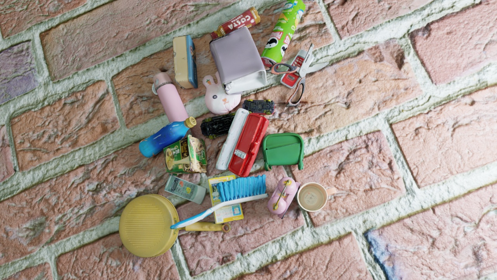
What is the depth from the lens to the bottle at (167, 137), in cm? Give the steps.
Edge pixels: (141, 152), (195, 119)
True span across the view ≈ 20.2 cm
Apparent span = √((195 − 141)² + (152 − 119)²) = 63 px
Focal length ≈ 360 px
Distance from the camera = focal length × true span ÷ apparent span = 360 × 20.2 ÷ 63 = 115.4 cm
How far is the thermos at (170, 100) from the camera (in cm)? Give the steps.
Edge pixels: (156, 74), (181, 121)
True span across the view ≈ 17.9 cm
Apparent span = √((181 − 156)² + (121 − 74)²) = 53 px
Distance from the camera = focal length × true span ÷ apparent span = 360 × 17.9 ÷ 53 = 121.6 cm
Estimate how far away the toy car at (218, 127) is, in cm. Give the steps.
Edge pixels: (200, 125), (233, 118)
True span across the view ≈ 11.1 cm
Apparent span = √((233 − 200)² + (125 − 118)²) = 34 px
Distance from the camera = focal length × true span ÷ apparent span = 360 × 11.1 ÷ 34 = 117.5 cm
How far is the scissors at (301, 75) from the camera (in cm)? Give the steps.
Edge pixels: (312, 43), (286, 107)
True span across the view ≈ 22.1 cm
Apparent span = √((312 − 286)² + (107 − 43)²) = 69 px
Distance from the camera = focal length × true span ÷ apparent span = 360 × 22.1 ÷ 69 = 115.3 cm
